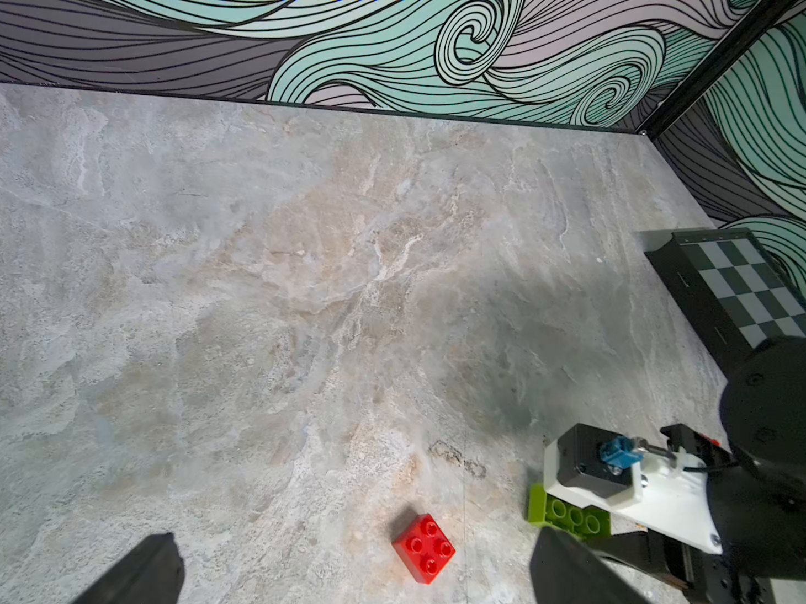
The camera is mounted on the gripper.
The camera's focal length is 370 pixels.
Would you say the red brick at (423,547) is less than 6 inches from the gripper's fingertips?
Options: Yes | No
No
